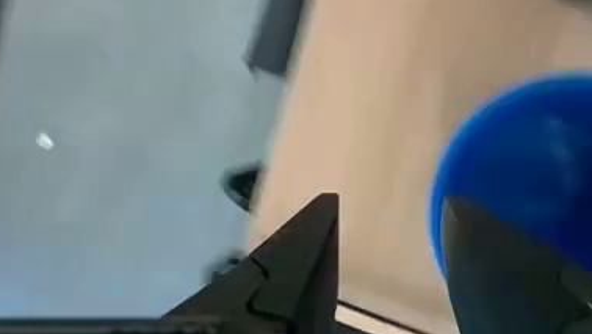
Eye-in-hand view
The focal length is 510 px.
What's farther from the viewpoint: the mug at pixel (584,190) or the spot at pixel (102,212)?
The spot at pixel (102,212) is further away.
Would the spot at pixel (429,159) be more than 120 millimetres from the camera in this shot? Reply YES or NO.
YES
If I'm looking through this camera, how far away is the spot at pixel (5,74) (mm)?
1503 millimetres or so.
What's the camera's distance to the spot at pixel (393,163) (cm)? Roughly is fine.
Roughly 25 centimetres from the viewpoint.
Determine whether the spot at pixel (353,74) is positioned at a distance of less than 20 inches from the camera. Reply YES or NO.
YES
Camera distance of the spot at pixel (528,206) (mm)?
231 millimetres from the camera.
